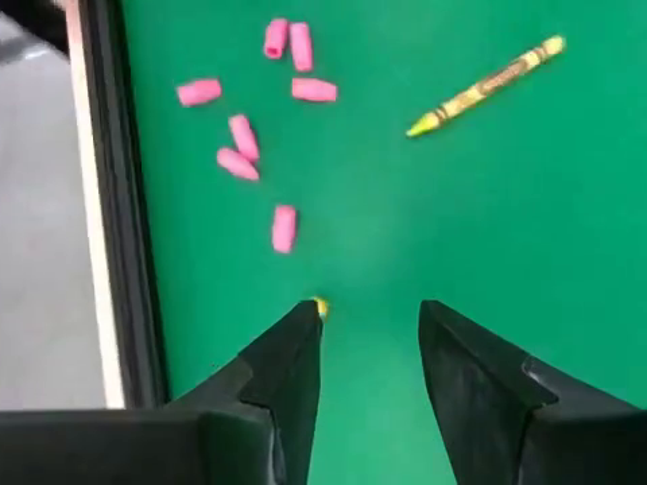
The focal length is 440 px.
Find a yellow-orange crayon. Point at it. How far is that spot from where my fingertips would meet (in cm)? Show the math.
Where the fingertips would meet: pixel (369, 323), depth ≈ 11.0 cm
Yellow-orange crayon: pixel (550, 47), depth ≈ 23.2 cm
Ahead = object depth − fingertip depth = 23.2 − 11.0 = 12.2 cm
Right of the fingertips ≈ 10.9 cm
Down from the fingertips ≈ -12.6 cm
Distance = √(ahead² + right² + down²) = √(12.2² + 10.9² + (-12.6)²) = 20.6 cm
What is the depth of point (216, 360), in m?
0.27
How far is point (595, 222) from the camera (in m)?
0.23
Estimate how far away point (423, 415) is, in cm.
23.9
